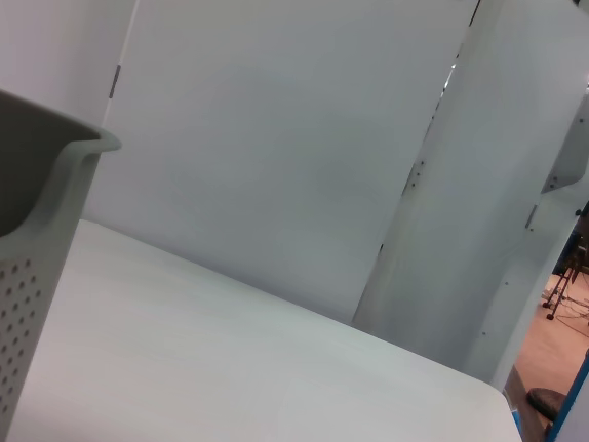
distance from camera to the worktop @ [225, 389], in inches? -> 20.7 in
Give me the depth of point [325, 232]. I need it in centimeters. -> 82.9 cm
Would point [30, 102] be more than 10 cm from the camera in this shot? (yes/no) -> Yes
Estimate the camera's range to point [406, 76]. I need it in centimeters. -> 78.2 cm
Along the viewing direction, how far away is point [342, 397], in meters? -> 0.589 m
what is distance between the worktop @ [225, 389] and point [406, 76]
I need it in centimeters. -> 45.6 cm
